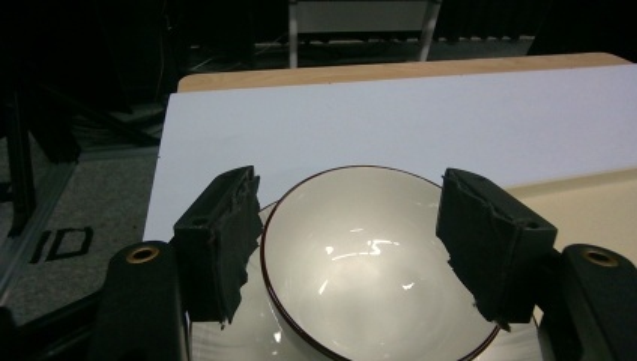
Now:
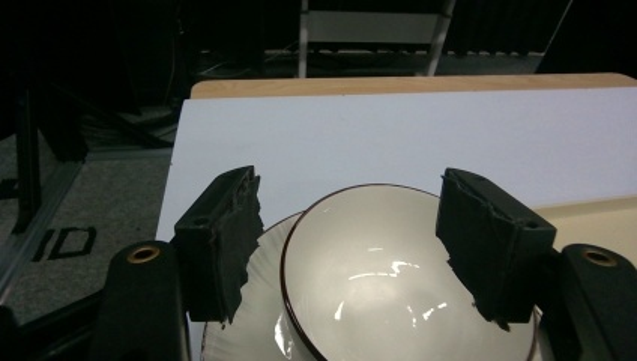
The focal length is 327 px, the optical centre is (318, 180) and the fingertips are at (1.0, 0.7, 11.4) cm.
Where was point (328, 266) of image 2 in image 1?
[310, 248]
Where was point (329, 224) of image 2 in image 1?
[311, 206]
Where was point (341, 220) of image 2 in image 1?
[323, 201]
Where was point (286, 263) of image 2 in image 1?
[266, 249]
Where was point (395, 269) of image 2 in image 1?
[378, 248]
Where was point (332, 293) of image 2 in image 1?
[314, 274]
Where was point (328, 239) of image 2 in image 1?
[310, 222]
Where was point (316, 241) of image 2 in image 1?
[298, 223]
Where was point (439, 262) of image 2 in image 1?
[422, 240]
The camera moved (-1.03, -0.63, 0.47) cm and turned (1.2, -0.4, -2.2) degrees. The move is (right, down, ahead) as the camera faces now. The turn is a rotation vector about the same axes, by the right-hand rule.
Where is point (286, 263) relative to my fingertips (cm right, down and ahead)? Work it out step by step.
Same point in image 1: (266, 249)
Lens distortion: small
With the camera's turn undone = (266, 249) rotated by (-1.2, 0.4, 2.2) degrees = (265, 254)
Disparity in x = 265 − 286 = -21 px
Pixels from centre = 265 − 318 = -53 px
Depth = (focal length × move right − pixels from centre × move ahead) ÷ disparity = (327 × (-1.03) − (-53) × 0.47) ÷ (-21) = (-336.81 − (-24.91)) ÷ (-21) = -311.9 ÷ (-21) = 14.9 cm
Right of the camera = (x − centre x) × depth ÷ focal length = (286 − 318) × 14.9 ÷ 327 = -1.5 cm
Down from the camera = (y − centre y) × depth ÷ focal length = (263 − 180) × 14.9 ÷ 327 = 3.8 cm
From the fingertips = (right, down, depth) − fingertips = (-1.5, 3.8, 14.9) − (1.0, 0.7, 11.4) = (-2.5, 3.1, 3.5) cm
Between the fingers? no
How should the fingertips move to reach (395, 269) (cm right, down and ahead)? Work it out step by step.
Same point in image 1: (378, 248)
Lens distortion: small
With the camera's turn undone = (378, 248) rotated by (-1.2, 0.4, 2.2) degrees = (378, 258)
Disparity in x = 378 − 395 = -17 px
Pixels from centre = 378 − 318 = 60 px
Depth = (focal length × move right − pixels from centre × move ahead) ÷ disparity = (327 × (-1.03) − 60 × 0.47) ÷ (-17) = (-336.81 − 28.2) ÷ (-17) = -365.01 ÷ (-17) = 21.5 cm
Right of the camera = (x − centre x) × depth ÷ focal length = (395 − 318) × 21.5 ÷ 327 = 5.1 cm
Down from the camera = (y − centre y) × depth ÷ focal length = (269 − 180) × 21.5 ÷ 327 = 5.9 cm
From the fingertips = (right, down, depth) − fingertips = (5.1, 5.9, 21.5) − (1.0, 0.7, 11.4) = (4.1, 5.2, 10.1) cm
Between the fingers? no
